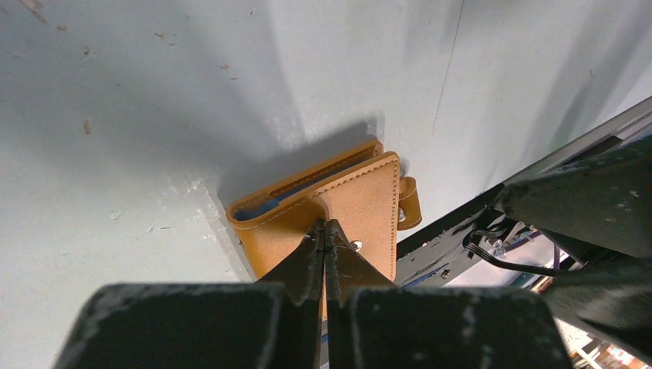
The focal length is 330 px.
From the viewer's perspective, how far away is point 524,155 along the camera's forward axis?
259mm

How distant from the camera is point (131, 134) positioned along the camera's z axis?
95 millimetres

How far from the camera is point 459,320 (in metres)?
0.032

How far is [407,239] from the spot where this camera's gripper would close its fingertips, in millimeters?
118

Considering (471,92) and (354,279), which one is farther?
(471,92)

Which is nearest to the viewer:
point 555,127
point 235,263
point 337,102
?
point 337,102

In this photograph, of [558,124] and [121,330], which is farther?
[558,124]

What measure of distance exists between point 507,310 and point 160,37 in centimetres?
9.3

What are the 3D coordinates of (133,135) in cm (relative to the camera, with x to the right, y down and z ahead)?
(-5.6, -1.4, 9.5)

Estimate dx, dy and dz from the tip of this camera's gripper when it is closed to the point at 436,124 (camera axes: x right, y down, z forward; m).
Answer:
(0.057, -0.050, 0.021)

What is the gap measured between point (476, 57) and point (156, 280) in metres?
0.173

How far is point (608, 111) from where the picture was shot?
29.5 centimetres

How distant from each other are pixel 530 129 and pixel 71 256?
269 millimetres

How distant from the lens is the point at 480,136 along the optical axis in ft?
0.664

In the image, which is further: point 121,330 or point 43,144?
point 43,144

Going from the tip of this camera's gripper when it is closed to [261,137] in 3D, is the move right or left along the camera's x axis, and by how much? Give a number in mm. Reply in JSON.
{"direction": "left", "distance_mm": 22}

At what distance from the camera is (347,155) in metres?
0.146

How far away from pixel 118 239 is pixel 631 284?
0.157 m

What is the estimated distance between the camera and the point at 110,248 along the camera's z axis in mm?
115

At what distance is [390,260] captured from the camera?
19.6cm

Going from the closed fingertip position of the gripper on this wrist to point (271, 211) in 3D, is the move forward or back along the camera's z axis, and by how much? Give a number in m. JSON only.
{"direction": "back", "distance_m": 0.020}

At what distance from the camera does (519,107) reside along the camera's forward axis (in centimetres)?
20.4

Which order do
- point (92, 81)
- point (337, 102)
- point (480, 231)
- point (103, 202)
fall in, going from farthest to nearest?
point (480, 231) > point (337, 102) > point (103, 202) > point (92, 81)

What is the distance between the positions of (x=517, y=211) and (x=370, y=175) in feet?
0.209

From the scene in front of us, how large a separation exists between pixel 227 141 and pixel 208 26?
0.123 ft

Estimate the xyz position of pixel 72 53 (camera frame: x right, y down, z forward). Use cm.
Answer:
(-6.0, -3.1, 7.6)

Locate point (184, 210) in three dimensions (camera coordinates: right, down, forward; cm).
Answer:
(-5.3, 0.9, 12.1)
